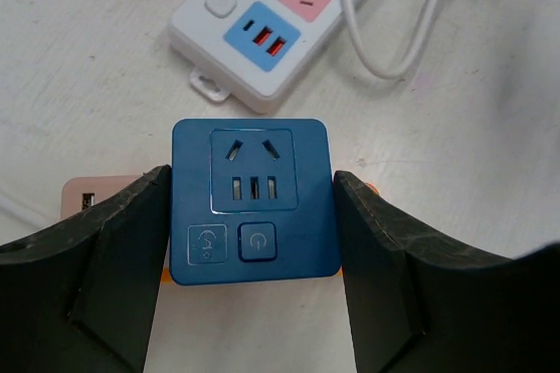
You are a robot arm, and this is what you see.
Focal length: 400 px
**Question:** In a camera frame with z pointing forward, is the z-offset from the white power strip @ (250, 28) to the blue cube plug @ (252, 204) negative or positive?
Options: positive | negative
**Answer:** negative

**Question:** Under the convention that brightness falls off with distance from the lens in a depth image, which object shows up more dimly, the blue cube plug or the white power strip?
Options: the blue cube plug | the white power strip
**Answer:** the white power strip

